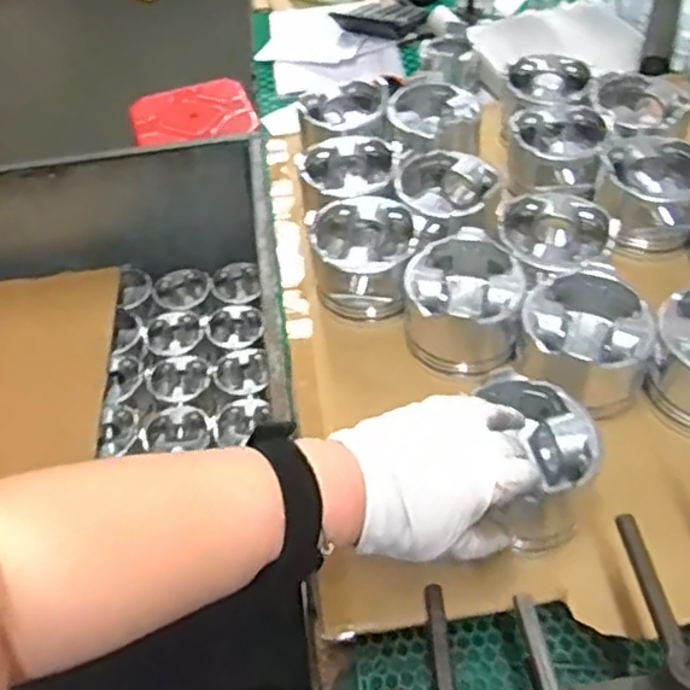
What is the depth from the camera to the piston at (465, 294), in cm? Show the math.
Edges: (465, 229), (465, 377)
Actual span across the view ≈ 12.7 cm
Apparent span = 377 - 229 = 148 px
Focal length ≈ 760 px
Distance = focal length × actual span / apparent span = 760 × 12.7 / 148 = 65.2 cm
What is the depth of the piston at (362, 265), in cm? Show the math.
Edges: (362, 196), (362, 321)
Actual span across the view ≈ 11.8 cm
Apparent span = 321 - 196 = 125 px
Distance = focal length × actual span / apparent span = 760 × 11.8 / 125 = 71.7 cm
